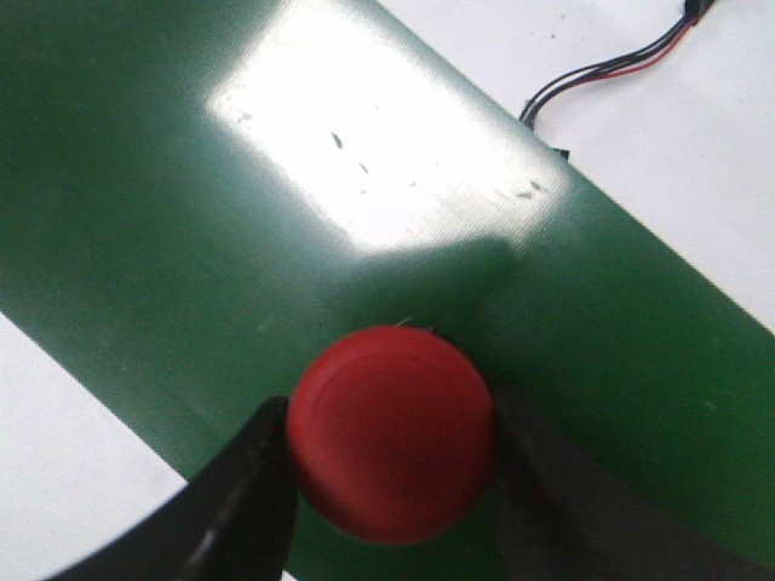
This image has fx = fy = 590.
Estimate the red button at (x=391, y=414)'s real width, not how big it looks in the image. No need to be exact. approximately 34 millimetres
